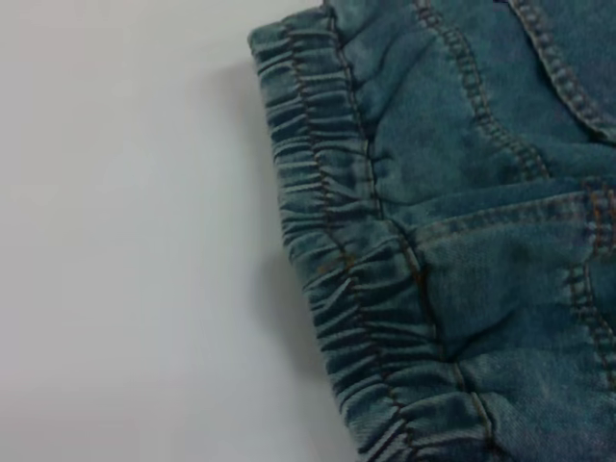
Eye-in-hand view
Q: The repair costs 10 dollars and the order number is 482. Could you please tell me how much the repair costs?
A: The repair costs 10 dollars.
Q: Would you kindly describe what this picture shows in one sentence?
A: A blue denim garment with a gathered elastic band and visible stitching lies on a plain, pale surface.
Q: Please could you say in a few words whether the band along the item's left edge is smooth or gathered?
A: Gathered and wrinkled
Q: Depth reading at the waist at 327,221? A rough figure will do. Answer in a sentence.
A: The camera sees the waist at 327,221 at a depth of 258mm.
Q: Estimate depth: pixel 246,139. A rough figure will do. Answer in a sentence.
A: The range from the camera to pixel 246,139 is 289mm.
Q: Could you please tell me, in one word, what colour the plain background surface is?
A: White
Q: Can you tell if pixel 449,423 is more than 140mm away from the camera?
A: Yep.
